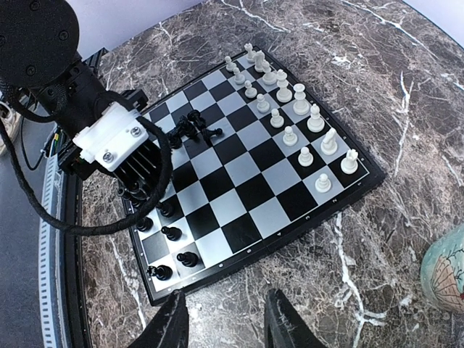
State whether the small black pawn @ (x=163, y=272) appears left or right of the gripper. left
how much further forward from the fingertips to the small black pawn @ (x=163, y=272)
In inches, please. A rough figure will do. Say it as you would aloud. four inches
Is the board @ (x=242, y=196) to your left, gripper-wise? no
